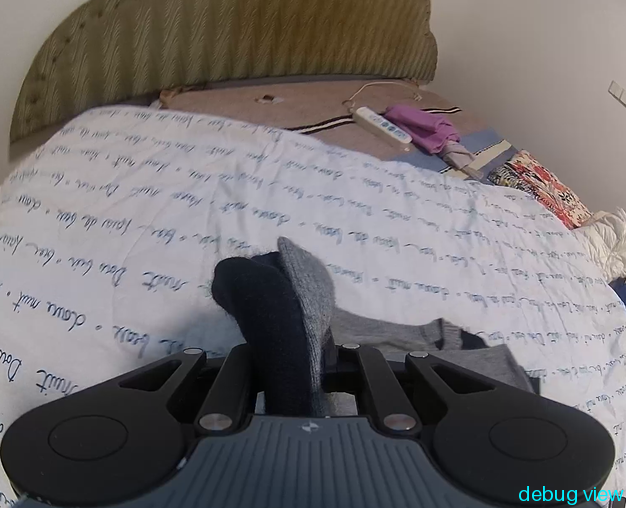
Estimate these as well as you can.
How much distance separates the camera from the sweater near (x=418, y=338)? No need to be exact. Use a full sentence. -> The z-distance from the camera to the sweater near (x=418, y=338) is 319 millimeters.
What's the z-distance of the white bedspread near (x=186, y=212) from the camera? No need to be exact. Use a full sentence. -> The white bedspread near (x=186, y=212) sits 357 millimeters from the camera.
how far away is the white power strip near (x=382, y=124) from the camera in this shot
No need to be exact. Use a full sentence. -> From the lens, the white power strip near (x=382, y=124) is about 777 millimeters away.
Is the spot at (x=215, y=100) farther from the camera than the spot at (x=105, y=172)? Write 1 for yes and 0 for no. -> 1
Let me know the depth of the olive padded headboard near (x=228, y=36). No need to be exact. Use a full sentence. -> The range from the camera to the olive padded headboard near (x=228, y=36) is 679 millimeters.
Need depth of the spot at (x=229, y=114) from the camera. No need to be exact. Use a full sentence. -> The spot at (x=229, y=114) has a depth from the camera of 691 millimeters.
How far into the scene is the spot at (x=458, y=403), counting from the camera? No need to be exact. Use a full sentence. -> Measured from the camera, the spot at (x=458, y=403) is 64 millimeters away.
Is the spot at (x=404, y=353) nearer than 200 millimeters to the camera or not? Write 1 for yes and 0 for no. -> 0
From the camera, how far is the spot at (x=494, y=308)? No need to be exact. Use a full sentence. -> By my estimate, the spot at (x=494, y=308) is 392 millimeters from the camera.
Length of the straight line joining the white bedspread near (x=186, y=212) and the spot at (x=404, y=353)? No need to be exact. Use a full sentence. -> Going straight from the white bedspread near (x=186, y=212) to the spot at (x=404, y=353) covers 295 millimeters.
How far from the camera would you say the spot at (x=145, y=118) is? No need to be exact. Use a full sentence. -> By my estimate, the spot at (x=145, y=118) is 462 millimeters from the camera.
